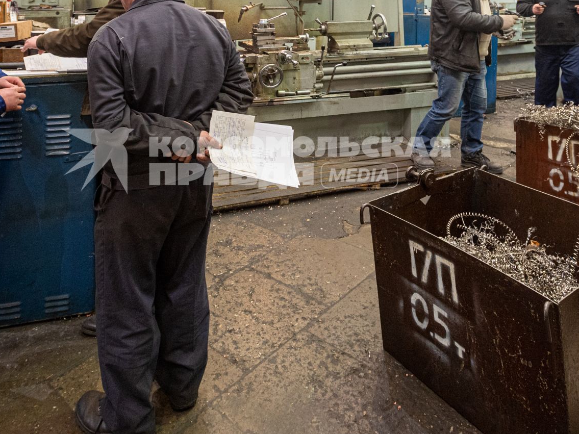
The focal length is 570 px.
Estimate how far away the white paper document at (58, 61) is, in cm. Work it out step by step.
Endpoints: (23, 61), (87, 61)
True size ≈ 21.9 cm
Apparent size = 87 − 23 = 64 px
Depth = focal length × true size / apparent size = 570 × 21.9 / 64 = 195.0 cm
